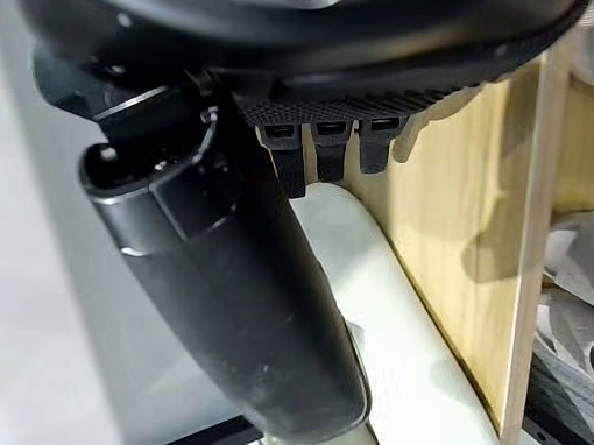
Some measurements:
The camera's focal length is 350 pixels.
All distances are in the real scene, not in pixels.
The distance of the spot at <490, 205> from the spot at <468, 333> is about 67 mm.
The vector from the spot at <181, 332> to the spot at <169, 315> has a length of 5 mm.
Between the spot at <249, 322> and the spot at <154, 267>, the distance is 21 mm.
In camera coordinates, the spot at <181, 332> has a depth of 71 mm.
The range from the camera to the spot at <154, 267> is 60 mm.
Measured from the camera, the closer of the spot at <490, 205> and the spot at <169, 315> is the spot at <169, 315>.
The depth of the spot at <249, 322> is 69 mm.
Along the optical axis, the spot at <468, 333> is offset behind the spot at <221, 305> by 103 mm.
